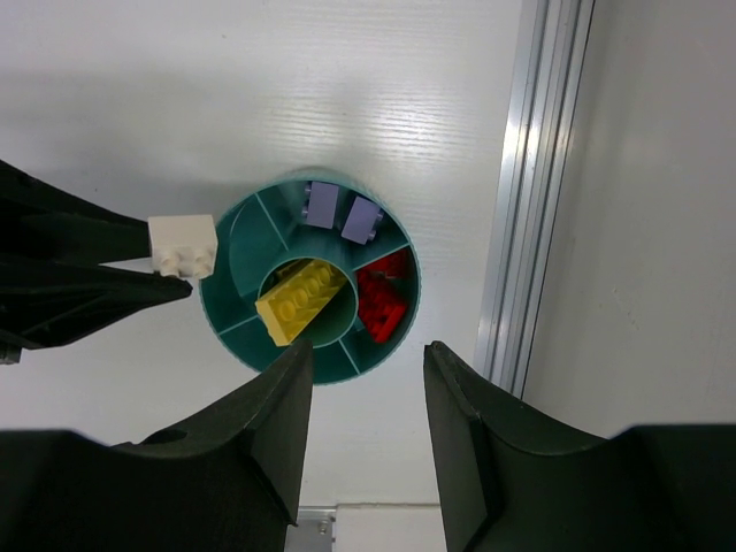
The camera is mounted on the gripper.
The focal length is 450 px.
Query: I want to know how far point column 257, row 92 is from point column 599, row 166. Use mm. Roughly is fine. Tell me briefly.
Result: Best guess: 274 mm.
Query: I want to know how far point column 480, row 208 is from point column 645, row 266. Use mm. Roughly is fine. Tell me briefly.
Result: Best guess: 138 mm.
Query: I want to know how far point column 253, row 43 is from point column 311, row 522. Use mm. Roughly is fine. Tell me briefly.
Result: Best guess: 462 mm.
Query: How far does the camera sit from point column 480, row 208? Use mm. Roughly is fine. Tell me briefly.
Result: 388 mm or so.
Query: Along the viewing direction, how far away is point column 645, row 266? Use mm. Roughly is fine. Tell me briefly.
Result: Close to 297 mm.
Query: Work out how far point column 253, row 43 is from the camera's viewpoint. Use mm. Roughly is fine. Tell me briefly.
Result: About 336 mm from the camera.
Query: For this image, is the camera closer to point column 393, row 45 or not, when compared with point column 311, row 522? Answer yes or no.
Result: Yes.
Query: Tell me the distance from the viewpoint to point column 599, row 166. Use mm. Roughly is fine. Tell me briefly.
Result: 355 mm from the camera.
